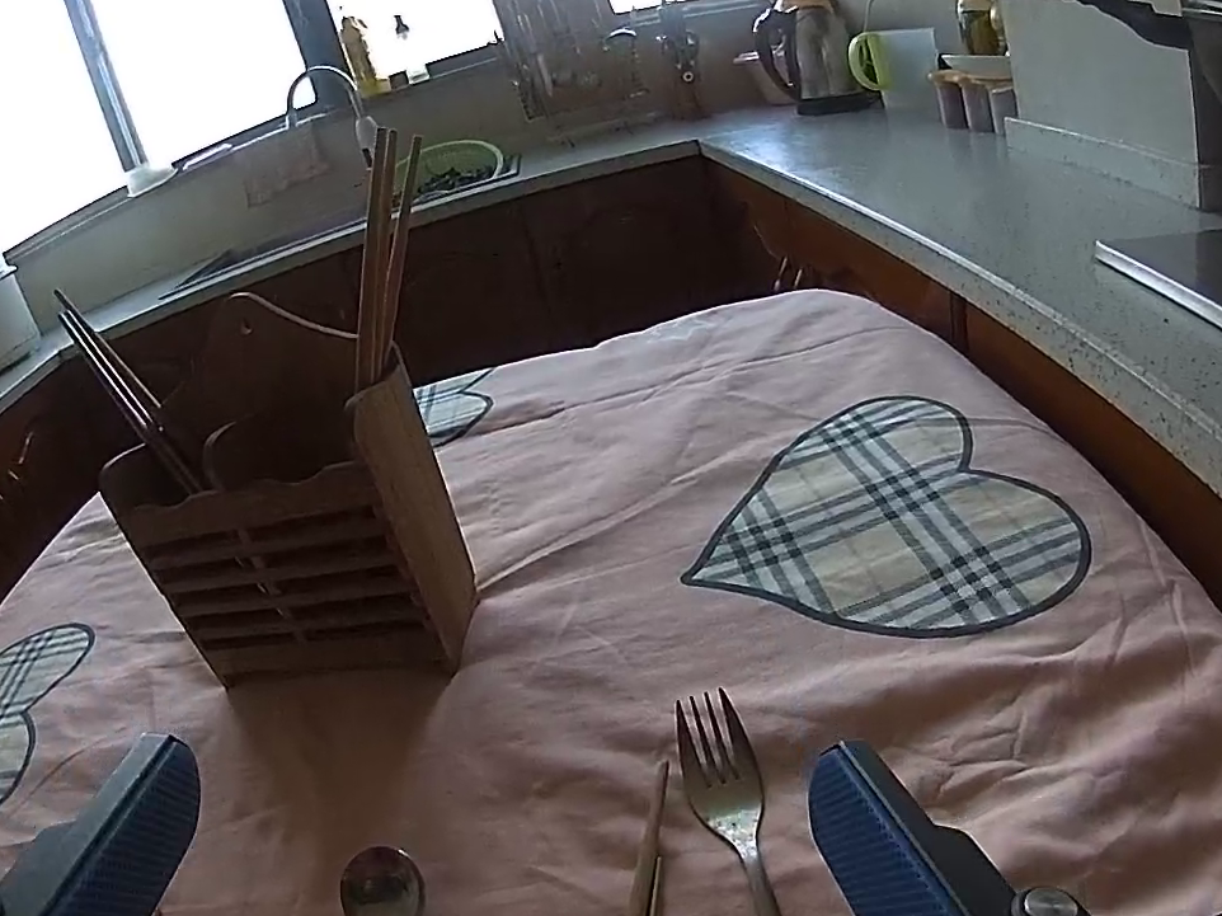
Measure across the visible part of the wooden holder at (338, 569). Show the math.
Real size: about 18.2 cm
Opposite edges: (216, 324), (337, 670)
Size in pixels = sqrt((337 - 216)^2 + (670 - 324)^2) = 367 px
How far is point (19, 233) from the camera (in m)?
2.09
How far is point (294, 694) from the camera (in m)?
0.38
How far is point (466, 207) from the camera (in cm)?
137.0
